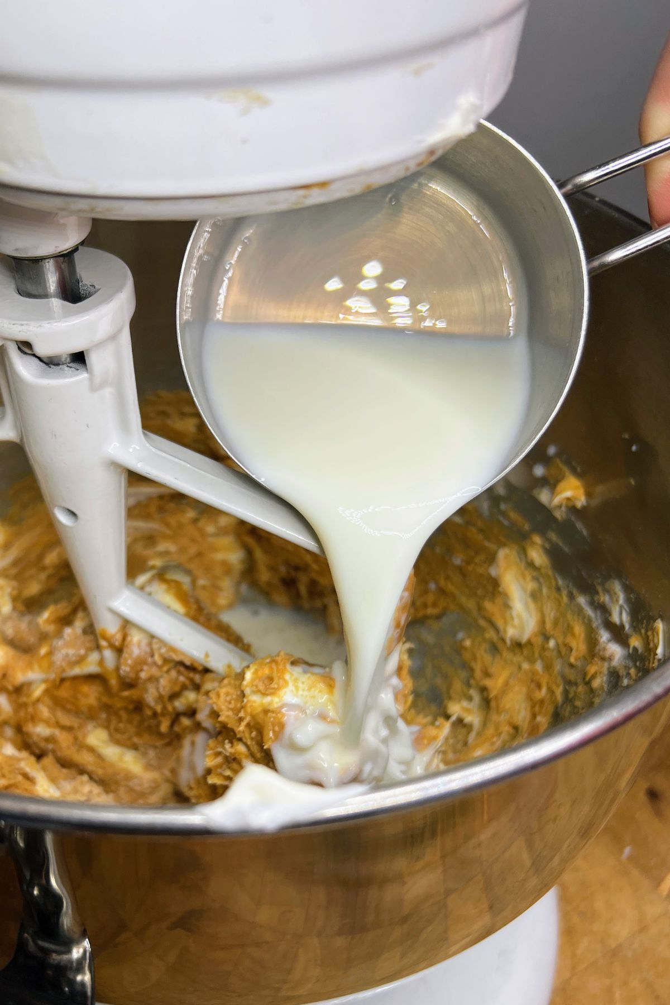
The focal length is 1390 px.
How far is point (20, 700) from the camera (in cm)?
43.3
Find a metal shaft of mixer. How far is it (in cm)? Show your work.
Location: (51, 286)
Edges: (44, 258), (72, 362)
Size in the image = sqrt((72 - 44)^2 + (362 - 258)^2) = 108 px
Actual size: about 2.3 cm
Distance from the camera = focal length * actual size / size in the image = 1390 * 2.3 / 108 = 29.6 cm
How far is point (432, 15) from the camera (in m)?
0.230
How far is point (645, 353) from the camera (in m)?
0.392
